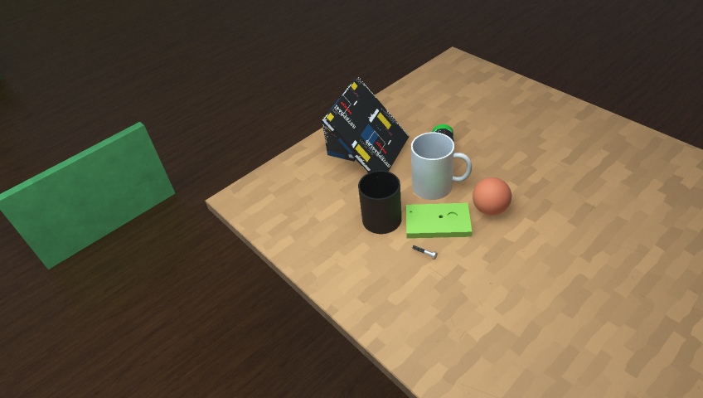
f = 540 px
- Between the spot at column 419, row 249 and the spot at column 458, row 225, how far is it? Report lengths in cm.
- 9.3 cm
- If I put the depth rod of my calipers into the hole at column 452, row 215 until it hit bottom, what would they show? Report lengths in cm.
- 0.4 cm
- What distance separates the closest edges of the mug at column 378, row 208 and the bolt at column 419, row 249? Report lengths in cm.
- 5.8 cm
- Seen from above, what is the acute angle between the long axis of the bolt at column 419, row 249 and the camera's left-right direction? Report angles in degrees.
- 32°
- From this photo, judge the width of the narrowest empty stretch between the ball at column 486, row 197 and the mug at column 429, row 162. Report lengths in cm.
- 3.0 cm
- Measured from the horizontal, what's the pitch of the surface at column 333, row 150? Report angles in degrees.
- 90°
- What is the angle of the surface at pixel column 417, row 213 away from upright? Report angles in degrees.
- 90°
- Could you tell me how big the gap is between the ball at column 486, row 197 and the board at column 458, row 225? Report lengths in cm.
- 1.2 cm
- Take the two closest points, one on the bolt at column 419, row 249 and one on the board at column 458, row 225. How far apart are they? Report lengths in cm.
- 2.4 cm
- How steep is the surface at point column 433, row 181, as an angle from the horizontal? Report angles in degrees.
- 90°
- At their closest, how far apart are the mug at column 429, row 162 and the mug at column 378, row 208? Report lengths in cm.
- 5.7 cm
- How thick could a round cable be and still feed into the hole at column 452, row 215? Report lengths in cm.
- 2.0 cm
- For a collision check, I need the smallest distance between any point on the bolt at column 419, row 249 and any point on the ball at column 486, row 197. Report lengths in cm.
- 12.4 cm
